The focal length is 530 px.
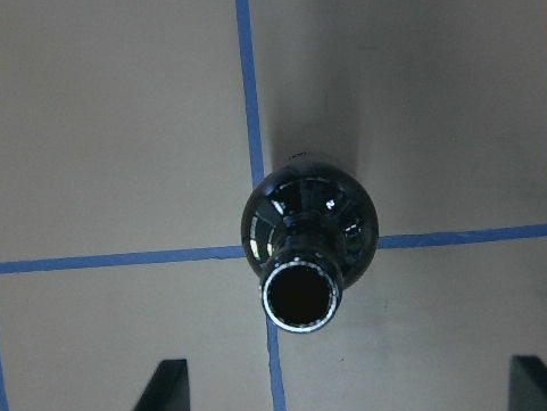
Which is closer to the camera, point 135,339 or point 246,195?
point 246,195

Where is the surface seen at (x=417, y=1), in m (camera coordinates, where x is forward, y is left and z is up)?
(0.389, -0.110, 0.156)

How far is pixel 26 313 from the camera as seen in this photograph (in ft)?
1.502

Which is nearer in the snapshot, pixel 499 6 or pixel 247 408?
pixel 499 6

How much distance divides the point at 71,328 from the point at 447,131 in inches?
13.74

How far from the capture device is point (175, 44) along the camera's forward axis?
410 millimetres

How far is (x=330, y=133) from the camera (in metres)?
0.411

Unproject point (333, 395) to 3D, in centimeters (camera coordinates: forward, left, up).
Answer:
(44.8, -5.1, -15.9)

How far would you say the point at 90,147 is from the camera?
42.9cm

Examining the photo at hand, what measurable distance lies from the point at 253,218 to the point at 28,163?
9.81 inches

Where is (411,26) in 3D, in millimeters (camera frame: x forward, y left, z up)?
(392, -106, 137)

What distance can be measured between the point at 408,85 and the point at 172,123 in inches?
7.43

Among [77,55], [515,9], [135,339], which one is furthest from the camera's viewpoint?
[135,339]

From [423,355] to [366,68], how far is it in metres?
0.239

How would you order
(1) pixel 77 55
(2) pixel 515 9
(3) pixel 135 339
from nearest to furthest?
(2) pixel 515 9 → (1) pixel 77 55 → (3) pixel 135 339

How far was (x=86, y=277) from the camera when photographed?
1.471ft

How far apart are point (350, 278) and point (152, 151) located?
22.5 cm

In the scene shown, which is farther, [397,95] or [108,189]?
[108,189]

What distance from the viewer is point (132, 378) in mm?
460

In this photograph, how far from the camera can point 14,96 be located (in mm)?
427

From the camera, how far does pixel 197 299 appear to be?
44.4 centimetres

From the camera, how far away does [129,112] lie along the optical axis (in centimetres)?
42.2

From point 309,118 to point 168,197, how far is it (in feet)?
0.427
